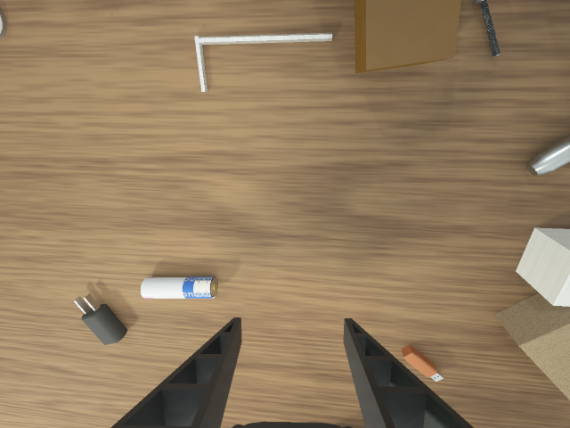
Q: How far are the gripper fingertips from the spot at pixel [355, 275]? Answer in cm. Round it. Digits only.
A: 8
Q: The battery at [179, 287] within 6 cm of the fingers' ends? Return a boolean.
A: False
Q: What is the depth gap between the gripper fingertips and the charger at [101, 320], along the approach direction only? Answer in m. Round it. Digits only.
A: 0.08
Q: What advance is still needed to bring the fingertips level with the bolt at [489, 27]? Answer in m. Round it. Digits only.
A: 0.01
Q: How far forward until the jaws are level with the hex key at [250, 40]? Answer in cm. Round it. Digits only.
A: 2
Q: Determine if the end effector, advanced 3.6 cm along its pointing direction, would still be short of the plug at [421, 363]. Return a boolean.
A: True
